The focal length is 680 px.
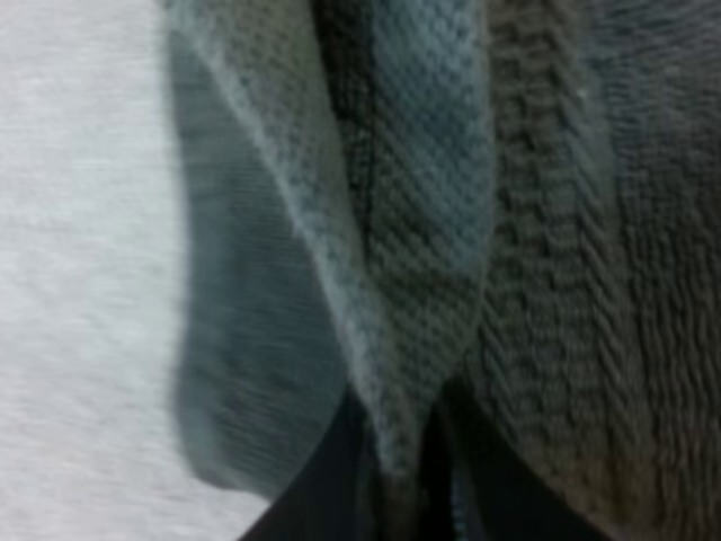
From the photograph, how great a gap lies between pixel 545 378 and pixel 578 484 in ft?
0.064

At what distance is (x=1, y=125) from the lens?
237mm

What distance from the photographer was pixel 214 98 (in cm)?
15.4

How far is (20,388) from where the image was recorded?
0.842ft

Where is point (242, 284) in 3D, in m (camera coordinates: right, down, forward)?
(-0.029, 0.001, 0.158)

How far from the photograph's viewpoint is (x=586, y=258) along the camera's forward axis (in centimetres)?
12.6

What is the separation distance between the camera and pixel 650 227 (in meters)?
0.126

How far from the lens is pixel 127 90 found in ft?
0.685

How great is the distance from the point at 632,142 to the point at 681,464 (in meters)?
0.059

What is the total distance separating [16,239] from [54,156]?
0.123 ft

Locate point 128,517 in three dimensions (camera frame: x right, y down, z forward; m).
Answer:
(-0.082, 0.082, 0.238)

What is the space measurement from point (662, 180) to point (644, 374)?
3.5 cm

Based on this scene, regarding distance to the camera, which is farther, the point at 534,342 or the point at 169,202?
the point at 169,202

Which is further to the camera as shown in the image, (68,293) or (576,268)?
(68,293)

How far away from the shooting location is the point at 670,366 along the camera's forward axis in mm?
124

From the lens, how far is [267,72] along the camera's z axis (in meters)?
0.119

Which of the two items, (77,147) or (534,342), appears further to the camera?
(77,147)

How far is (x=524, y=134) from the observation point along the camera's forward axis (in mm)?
126

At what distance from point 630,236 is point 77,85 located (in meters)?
0.175

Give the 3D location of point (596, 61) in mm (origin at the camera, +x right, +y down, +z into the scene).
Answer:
(41, -40, 125)

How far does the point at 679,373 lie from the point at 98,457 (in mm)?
196
